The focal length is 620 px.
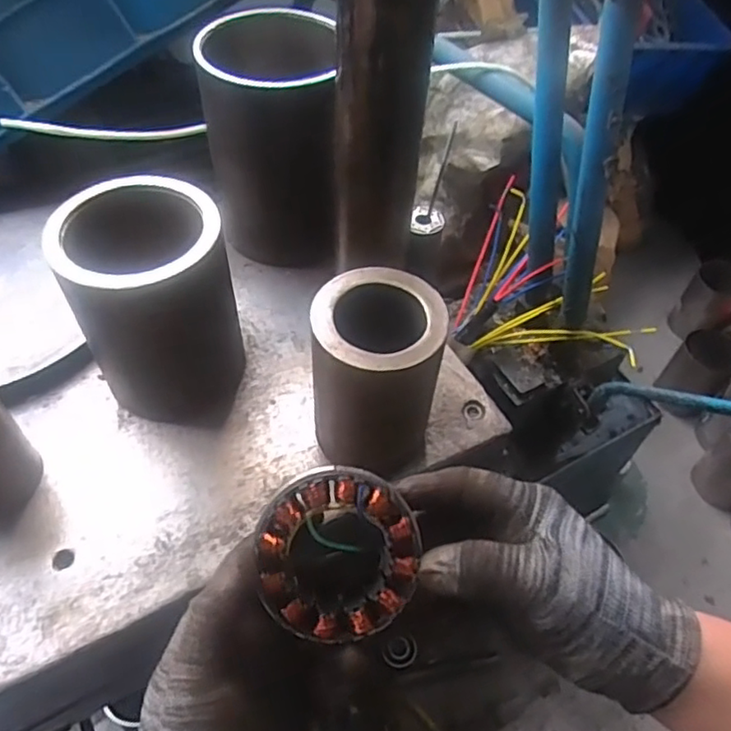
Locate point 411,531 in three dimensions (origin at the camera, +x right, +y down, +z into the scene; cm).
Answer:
(2.4, 8.7, 32.2)

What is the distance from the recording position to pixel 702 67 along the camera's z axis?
43.09 inches

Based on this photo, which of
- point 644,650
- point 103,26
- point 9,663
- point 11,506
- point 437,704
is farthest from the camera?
point 437,704

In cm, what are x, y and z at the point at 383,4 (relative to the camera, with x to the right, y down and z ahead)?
(1.1, -21.7, 37.2)

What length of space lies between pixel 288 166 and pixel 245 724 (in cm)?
40.7

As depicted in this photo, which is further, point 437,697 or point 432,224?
point 437,697

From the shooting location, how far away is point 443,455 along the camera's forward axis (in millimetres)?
488

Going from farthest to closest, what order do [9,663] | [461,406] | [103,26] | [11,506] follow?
[103,26]
[461,406]
[11,506]
[9,663]

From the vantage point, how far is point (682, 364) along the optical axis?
3.229ft

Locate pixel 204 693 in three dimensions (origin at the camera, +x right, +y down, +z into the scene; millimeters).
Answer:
(-71, 145, 273)

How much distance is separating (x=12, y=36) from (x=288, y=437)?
0.440 metres

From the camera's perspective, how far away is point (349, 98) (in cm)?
42.6

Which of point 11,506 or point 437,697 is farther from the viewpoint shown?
point 437,697

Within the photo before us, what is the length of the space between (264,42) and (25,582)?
1.601 feet

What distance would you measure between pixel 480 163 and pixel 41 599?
1.954 feet

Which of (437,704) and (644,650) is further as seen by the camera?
(437,704)

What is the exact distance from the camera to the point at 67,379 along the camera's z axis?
52.1 cm

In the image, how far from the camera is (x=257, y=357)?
0.541 metres

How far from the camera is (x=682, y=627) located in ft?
0.977

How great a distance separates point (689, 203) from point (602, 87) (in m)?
1.015

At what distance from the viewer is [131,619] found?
40.4 centimetres

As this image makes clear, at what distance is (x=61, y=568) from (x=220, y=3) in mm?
514

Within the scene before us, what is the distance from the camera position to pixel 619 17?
1.395 ft
